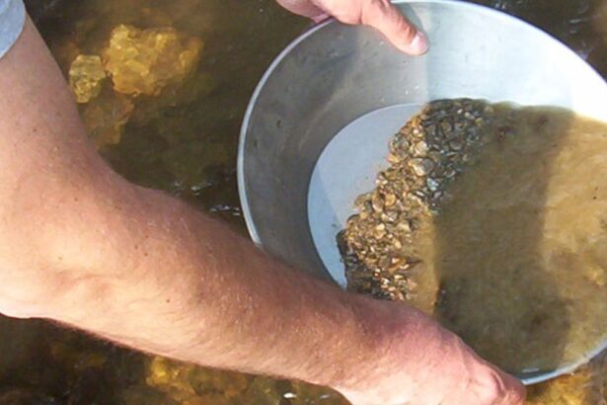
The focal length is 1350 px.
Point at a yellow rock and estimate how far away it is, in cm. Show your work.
Location: (149, 58)
Endpoints: (104, 63), (199, 53)
Apparent size = √((199 − 104)² + (63 − 53)²) = 96 px
True size ≈ 9.5 cm
Distance from the camera = focal length × true size ÷ apparent size = 1350 × 9.5 ÷ 96 = 133.6 cm
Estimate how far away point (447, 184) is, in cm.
118.4
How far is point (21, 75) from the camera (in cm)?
83.2
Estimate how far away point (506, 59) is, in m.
1.195
